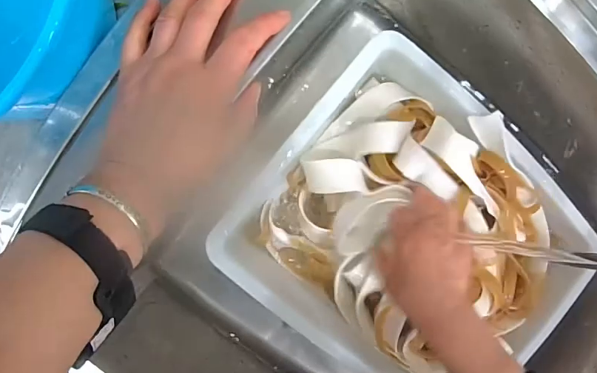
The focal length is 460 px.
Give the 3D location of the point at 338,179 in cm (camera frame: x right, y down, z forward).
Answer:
(4.4, -0.8, 50.1)

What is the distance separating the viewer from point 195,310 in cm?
55.4

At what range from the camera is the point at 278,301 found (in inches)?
19.48

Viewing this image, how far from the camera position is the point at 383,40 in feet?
1.54

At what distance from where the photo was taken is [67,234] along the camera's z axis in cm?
20.9

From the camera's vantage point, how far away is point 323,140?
0.54 m

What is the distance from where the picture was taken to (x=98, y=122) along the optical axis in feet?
1.00

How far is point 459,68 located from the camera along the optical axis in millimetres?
574

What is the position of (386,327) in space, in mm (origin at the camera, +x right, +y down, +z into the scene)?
(106, 170, 524)

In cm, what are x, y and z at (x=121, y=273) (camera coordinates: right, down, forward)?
(-9.6, 4.6, 23.1)

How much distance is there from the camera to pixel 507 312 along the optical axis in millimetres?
543

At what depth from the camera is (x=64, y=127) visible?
0.30 meters
